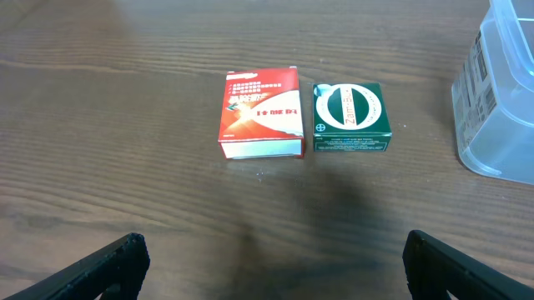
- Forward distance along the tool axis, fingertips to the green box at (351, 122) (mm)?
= 144
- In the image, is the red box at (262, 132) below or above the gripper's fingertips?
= above
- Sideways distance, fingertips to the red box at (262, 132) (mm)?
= 5 to the left
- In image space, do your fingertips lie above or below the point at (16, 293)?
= above
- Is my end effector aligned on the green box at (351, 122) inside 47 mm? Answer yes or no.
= no
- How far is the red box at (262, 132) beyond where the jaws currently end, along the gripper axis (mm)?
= 139
